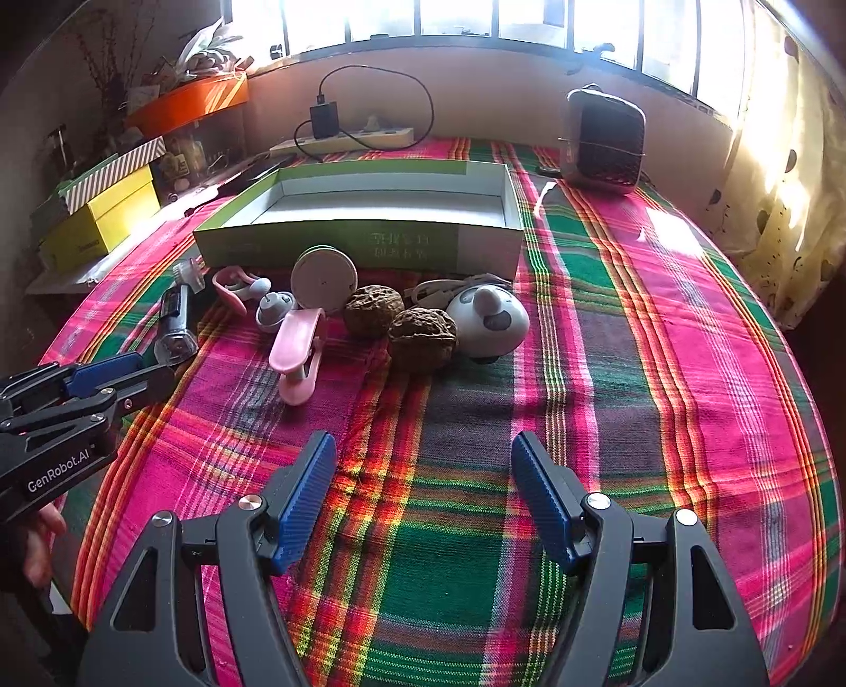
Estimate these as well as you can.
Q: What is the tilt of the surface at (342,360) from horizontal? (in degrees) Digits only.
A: 0
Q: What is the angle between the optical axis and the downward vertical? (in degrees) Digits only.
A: 43
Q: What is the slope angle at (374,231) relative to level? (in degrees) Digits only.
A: 89
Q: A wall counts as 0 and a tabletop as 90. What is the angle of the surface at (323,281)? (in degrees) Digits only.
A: 21
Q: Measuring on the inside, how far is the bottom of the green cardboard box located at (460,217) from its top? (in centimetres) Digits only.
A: 3.5
